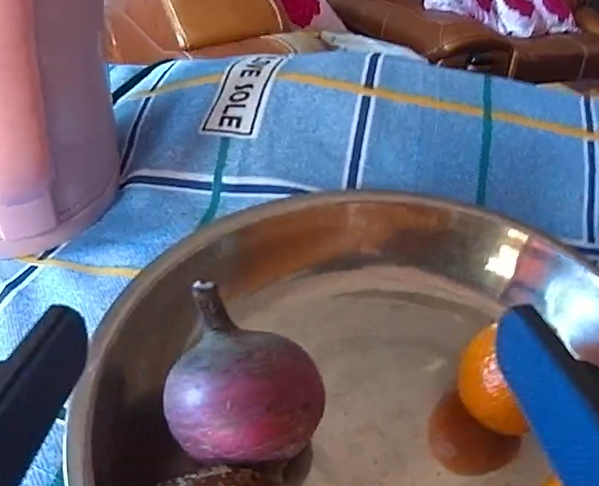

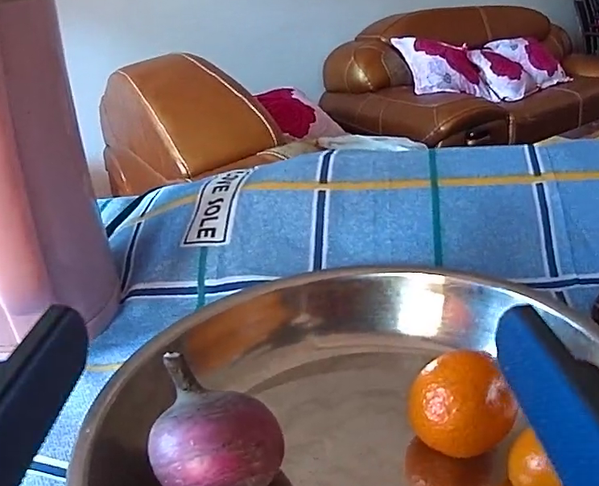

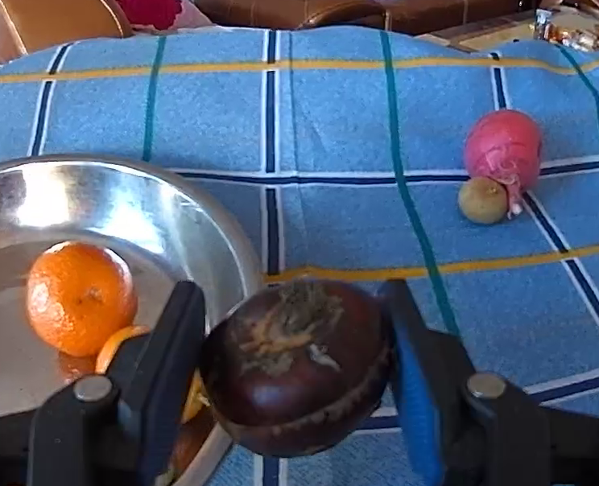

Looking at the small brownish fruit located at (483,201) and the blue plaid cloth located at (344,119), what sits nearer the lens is the small brownish fruit.
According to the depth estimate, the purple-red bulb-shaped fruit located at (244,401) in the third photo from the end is 14 cm from the camera.
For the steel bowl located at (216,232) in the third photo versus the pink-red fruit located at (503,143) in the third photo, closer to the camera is the steel bowl.
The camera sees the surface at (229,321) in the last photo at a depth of 11 cm.
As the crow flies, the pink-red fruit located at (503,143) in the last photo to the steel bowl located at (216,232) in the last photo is 16 cm.
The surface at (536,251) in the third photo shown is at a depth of 24 cm.
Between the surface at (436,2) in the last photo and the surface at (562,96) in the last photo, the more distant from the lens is the surface at (436,2) in the last photo.
